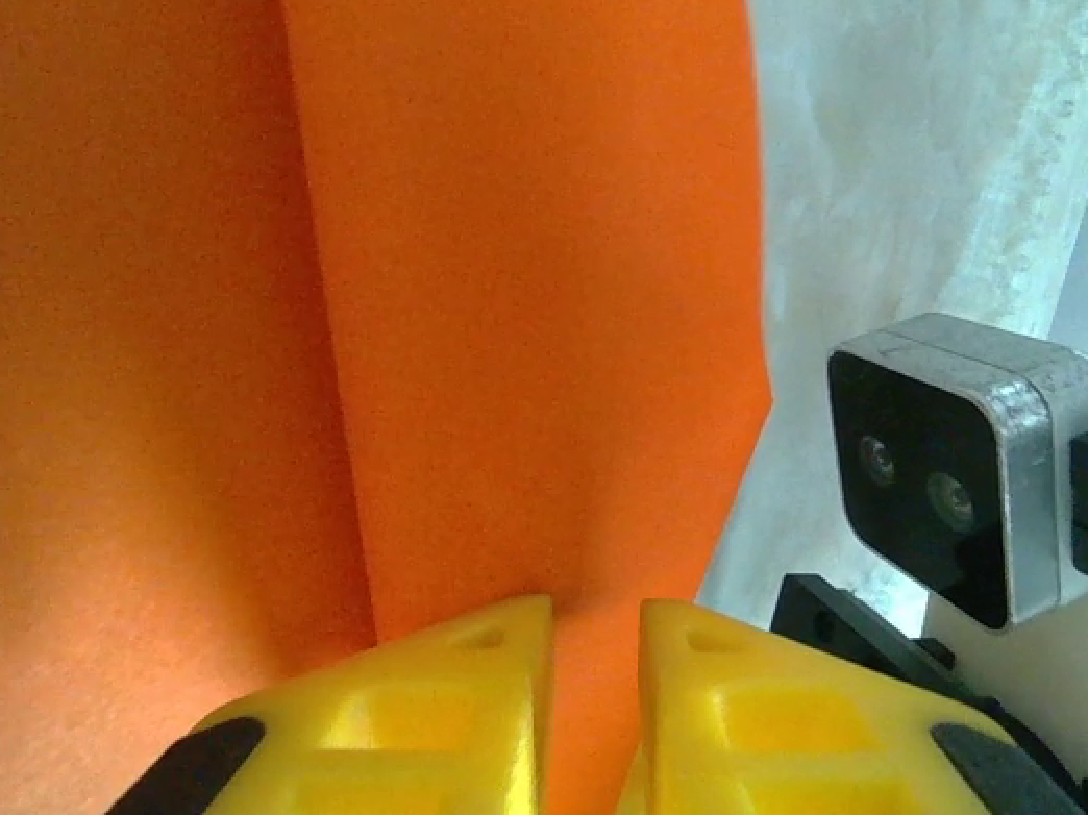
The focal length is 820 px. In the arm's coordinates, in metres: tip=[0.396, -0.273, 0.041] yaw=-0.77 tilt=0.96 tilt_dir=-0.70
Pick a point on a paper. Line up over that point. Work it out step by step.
Paper: pixel (499, 205)
Where the gripper would land: (559, 618)
Gap right in the picture ≈ 0.003 m
Gap up in the picture ≈ 0.047 m
Picture right, in the arm's axes = (cos(yaw), sin(yaw)) = (cos(-0.77), sin(-0.77)) = (0.718, -0.696)
Picture up, in the arm's axes = (-sin(yaw), cos(yaw)) = (0.696, 0.718)
Move = gap right × picture right + gap up × picture up = 0.003 × (0.718, -0.696) + 0.047 × (0.696, 0.718) = (0.035, 0.032) m
Goal = tip + move = (0.396, -0.273) + (0.035, 0.032) = (0.431, -0.241) m
Distance to move = √(0.035² + 0.032²) = 0.047 m
Already lined up (within 0.02 m)? 0.047 ≥ 0.02, so no
